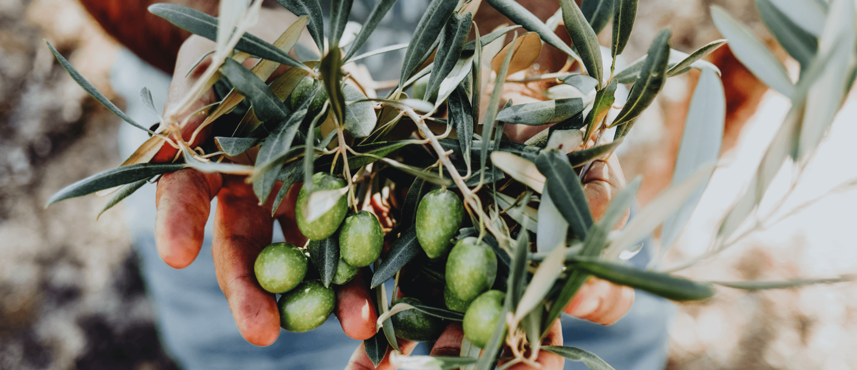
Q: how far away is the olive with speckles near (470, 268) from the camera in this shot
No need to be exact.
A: 20 centimetres
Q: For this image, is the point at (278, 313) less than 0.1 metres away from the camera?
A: no
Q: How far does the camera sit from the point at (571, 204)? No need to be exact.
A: 19 centimetres
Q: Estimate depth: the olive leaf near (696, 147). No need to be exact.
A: 18 centimetres
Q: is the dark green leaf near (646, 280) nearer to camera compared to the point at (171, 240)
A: yes
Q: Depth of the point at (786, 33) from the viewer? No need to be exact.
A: 17 centimetres
